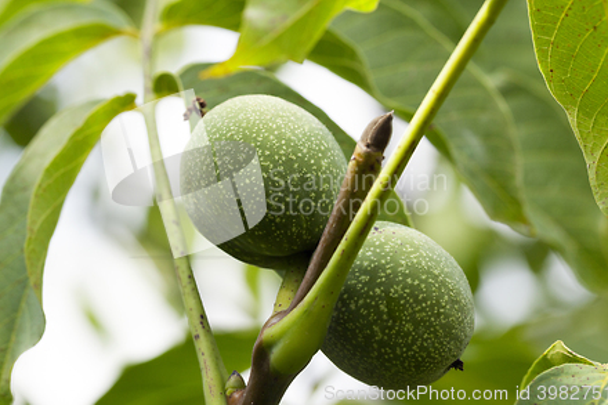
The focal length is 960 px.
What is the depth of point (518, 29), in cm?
42.5
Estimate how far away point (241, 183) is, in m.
0.236
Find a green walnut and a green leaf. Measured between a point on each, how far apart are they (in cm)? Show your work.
Green walnut: pixel (261, 179), depth ~ 23.4 cm
Green leaf: pixel (463, 111), depth ~ 32.4 cm
Difference in the image plane ~ 7.1 cm
Depth difference = 32.4 - 23.4 = 9.0 cm
Distance = sqrt(difference in the image plane**2 + depth difference**2) = sqrt(7.1**2 + 9.0**2) = 11.5 cm
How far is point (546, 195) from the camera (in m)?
0.379
